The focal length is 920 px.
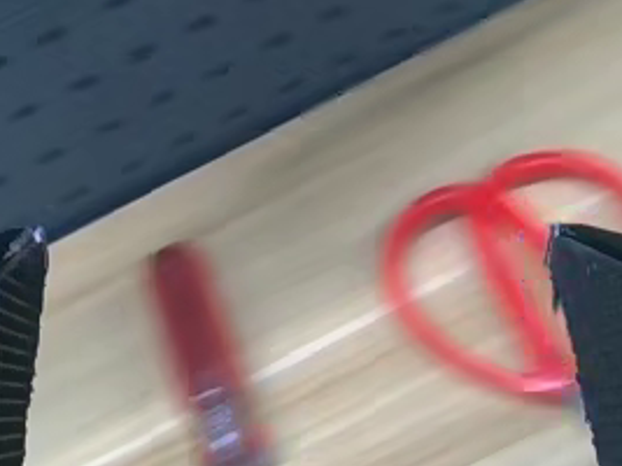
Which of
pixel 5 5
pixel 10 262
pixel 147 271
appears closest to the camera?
pixel 10 262

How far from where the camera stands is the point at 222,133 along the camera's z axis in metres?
0.36

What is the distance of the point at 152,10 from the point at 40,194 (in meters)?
0.09

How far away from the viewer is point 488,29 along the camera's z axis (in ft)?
1.17

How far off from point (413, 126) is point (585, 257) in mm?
238

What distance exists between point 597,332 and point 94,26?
241 mm

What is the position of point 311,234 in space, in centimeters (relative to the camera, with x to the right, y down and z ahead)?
(-0.1, 0.0, 32.1)

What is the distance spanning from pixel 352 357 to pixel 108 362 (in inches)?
3.25

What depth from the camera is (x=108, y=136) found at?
342mm

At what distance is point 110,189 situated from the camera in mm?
360

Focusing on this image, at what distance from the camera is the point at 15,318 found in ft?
0.30

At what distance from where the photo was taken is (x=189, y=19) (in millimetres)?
317

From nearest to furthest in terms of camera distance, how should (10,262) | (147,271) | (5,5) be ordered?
(10,262) < (5,5) < (147,271)

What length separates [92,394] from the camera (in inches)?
11.94

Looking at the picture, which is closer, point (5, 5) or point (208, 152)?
point (5, 5)

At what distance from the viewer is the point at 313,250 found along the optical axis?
317 mm

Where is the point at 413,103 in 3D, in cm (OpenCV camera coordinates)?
(3.7, -4.8, 34.3)

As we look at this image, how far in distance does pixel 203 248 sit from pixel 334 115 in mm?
71

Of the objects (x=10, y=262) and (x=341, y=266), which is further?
(x=341, y=266)

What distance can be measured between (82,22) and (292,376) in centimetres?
13.5

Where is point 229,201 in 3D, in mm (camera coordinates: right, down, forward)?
(-30, -12, 335)

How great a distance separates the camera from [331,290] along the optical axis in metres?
0.31

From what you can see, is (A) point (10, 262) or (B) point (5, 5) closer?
(A) point (10, 262)
